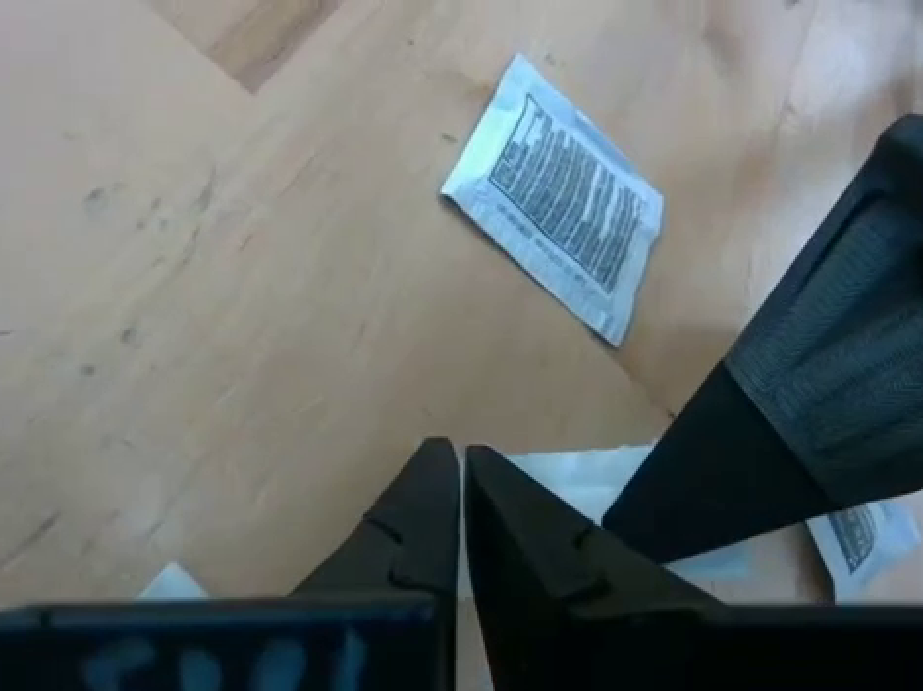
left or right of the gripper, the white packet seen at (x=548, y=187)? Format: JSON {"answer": "right"}
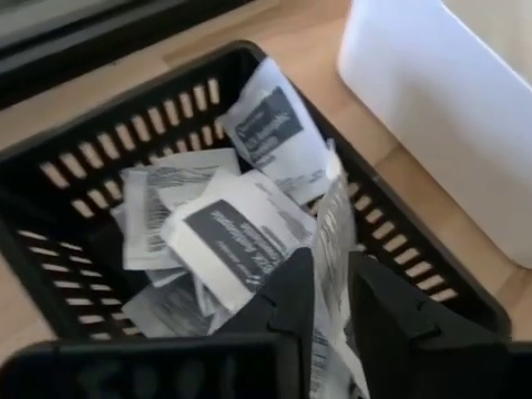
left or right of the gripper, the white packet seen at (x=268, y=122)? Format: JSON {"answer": "left"}
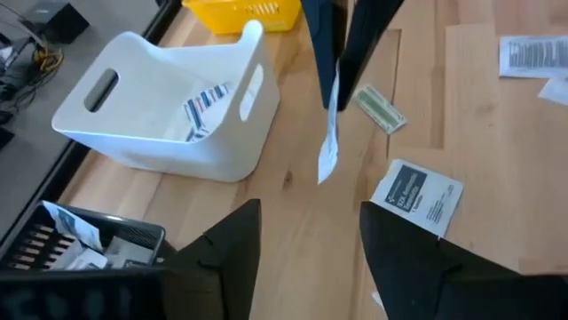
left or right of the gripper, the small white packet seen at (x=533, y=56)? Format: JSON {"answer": "right"}
